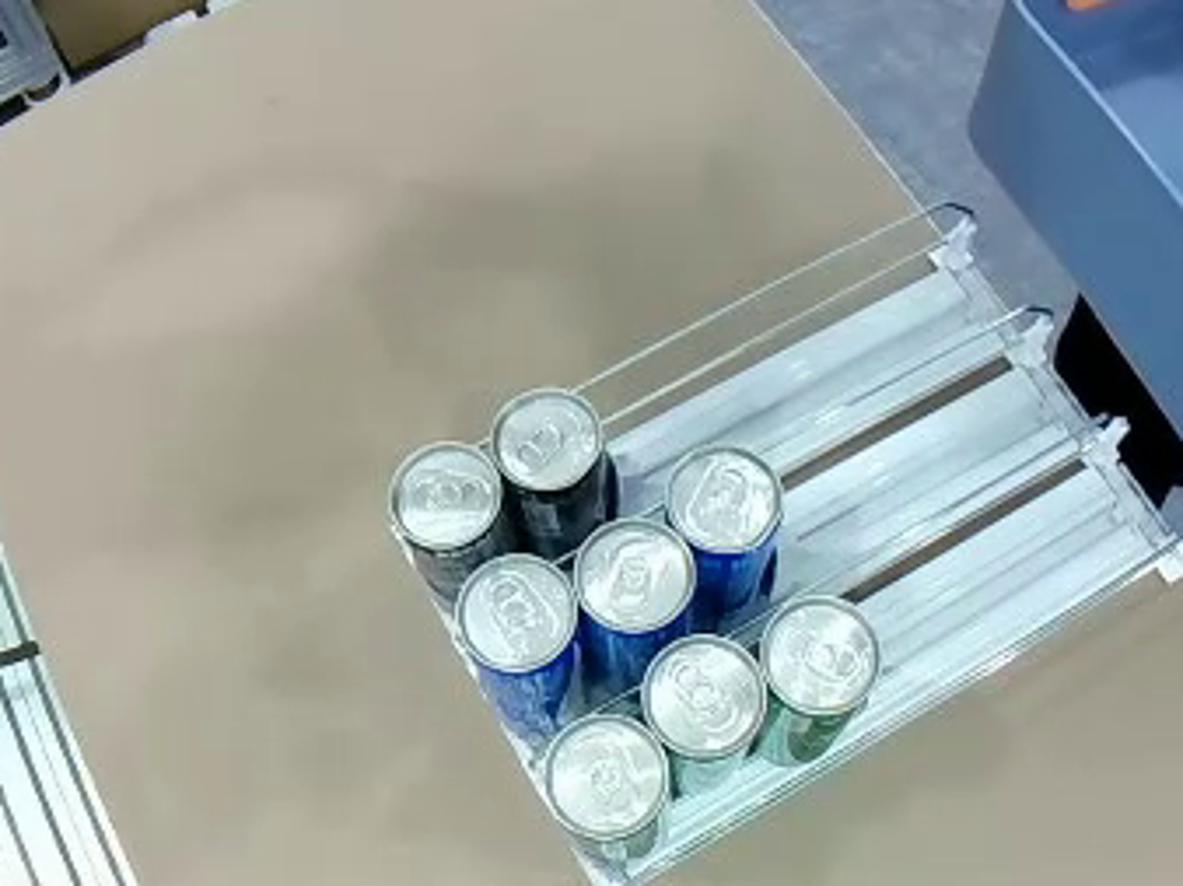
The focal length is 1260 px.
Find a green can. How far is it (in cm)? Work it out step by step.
Position in the image: (824, 656)
Edge pixels: (767, 679), (872, 683)
Span in the image = √((872 - 767)² + (683 - 679)²) = 105 px
Actual span ≈ 4.4 cm
Depth = focal length · actual span / span in the image = 1260 · 4.4 / 105 = 52.8 cm
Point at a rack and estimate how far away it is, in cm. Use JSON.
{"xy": [964, 502], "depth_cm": 69.3}
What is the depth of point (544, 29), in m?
0.800
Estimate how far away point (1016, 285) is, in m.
1.787
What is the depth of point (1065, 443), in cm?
70.6
